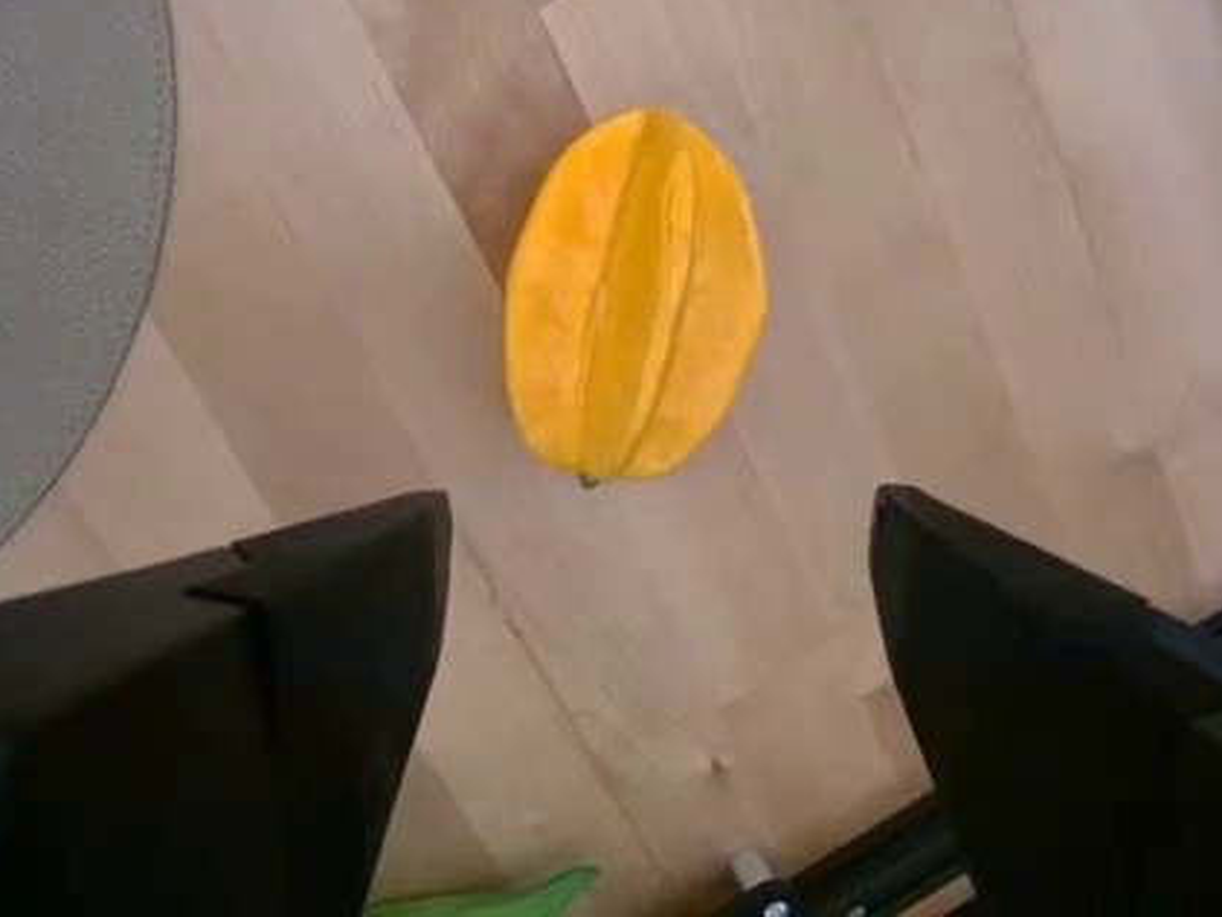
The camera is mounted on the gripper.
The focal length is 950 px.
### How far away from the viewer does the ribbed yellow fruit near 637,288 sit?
23.7 cm

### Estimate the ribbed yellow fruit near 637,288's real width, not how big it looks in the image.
7.0 cm

